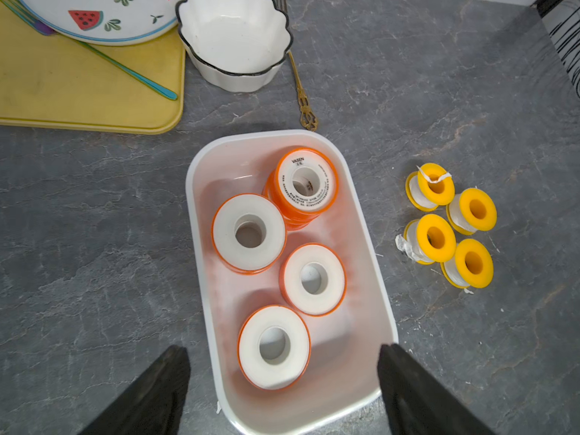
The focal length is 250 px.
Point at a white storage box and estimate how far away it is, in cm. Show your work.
Location: (369, 254)
Opposite edges: (201, 295), (379, 268)
Apparent size = √((379 − 201)² + (295 − 268)²) = 180 px
Real size ≈ 16.4 cm
Distance from the camera = focal length × real size / apparent size = 250 × 16.4 / 180 = 22.8 cm
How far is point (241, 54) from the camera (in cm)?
34.3
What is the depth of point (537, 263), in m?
0.376
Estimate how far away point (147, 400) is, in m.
0.068
